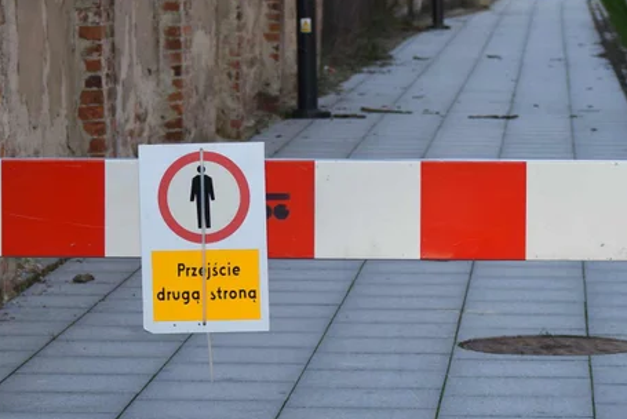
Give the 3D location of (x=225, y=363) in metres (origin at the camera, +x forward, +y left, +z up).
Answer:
(15.81, 0.40, -0.69)

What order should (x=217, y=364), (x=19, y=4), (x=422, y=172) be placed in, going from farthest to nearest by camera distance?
(x=19, y=4) > (x=217, y=364) > (x=422, y=172)

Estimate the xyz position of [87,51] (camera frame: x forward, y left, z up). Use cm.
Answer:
(2207, 141, 99)

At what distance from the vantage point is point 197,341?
16.6 metres

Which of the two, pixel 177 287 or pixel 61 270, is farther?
pixel 61 270

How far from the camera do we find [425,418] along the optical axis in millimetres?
13898

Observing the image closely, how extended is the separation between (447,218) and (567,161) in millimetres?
411

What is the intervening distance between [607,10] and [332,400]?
57.4 m

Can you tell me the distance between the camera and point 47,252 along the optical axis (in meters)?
10.5

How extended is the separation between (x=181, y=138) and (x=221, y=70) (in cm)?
456

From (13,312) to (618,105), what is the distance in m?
19.0

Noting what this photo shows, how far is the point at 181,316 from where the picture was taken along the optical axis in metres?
10.4

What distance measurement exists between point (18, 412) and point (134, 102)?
37.0ft

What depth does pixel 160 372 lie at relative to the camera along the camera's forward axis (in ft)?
50.8

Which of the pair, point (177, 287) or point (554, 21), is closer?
point (177, 287)

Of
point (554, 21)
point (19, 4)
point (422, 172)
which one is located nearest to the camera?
point (422, 172)

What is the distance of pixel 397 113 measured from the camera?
35.7 metres

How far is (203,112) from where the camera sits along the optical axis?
3013cm

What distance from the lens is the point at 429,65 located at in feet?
154

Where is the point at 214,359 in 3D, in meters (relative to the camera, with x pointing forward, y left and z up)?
(16.32, 0.46, -0.69)

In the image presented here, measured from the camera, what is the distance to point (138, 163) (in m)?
10.4

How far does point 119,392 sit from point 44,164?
14.1 ft
